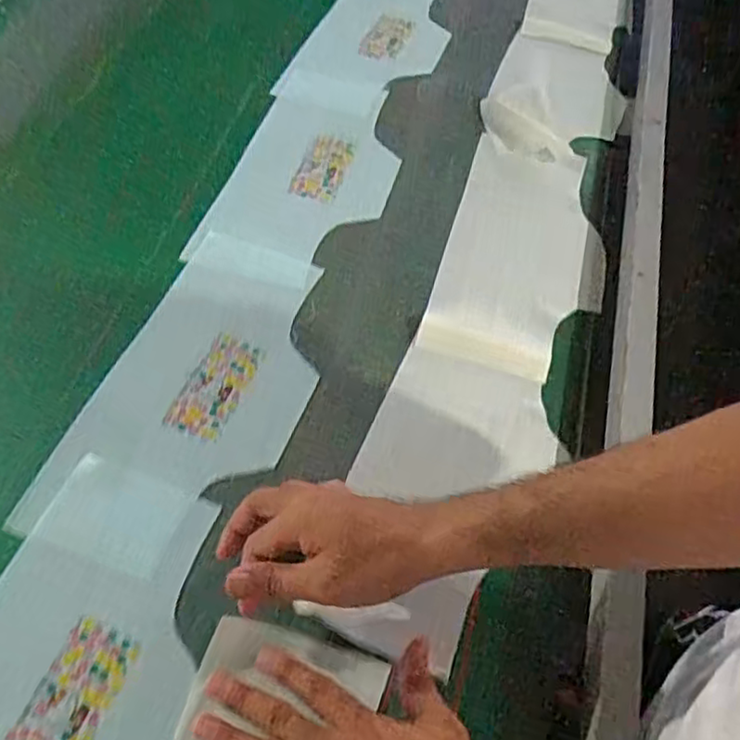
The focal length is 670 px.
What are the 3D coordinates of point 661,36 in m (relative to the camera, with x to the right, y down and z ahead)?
(0.354, -0.405, 0.814)

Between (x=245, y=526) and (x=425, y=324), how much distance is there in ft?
0.817

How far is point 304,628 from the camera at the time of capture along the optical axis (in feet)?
1.529

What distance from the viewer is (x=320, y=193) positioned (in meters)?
0.727

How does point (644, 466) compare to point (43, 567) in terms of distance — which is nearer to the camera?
point (644, 466)

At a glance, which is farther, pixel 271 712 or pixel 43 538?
pixel 43 538

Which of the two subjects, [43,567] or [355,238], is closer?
[43,567]

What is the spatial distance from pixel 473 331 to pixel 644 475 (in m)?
0.271

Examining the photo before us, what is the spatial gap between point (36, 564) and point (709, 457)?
17.66 inches

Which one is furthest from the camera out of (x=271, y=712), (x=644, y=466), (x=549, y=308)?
(x=549, y=308)

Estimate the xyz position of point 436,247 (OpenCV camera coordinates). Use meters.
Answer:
(0.067, -0.123, 0.673)

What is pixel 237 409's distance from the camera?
1.865 feet

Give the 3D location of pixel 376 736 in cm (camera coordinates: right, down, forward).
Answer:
(0.4, 22.8, 41.7)

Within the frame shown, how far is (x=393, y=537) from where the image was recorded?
0.401 m

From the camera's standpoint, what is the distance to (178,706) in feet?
1.449

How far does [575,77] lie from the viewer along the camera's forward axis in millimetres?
915

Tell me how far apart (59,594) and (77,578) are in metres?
0.015

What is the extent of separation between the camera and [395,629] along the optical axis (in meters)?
0.471

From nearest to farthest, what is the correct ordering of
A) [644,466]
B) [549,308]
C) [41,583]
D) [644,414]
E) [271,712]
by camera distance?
[644,466]
[271,712]
[41,583]
[549,308]
[644,414]

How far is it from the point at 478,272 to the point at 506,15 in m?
0.526

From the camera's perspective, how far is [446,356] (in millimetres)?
595

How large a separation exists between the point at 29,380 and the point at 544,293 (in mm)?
883

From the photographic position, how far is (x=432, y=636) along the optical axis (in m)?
0.466
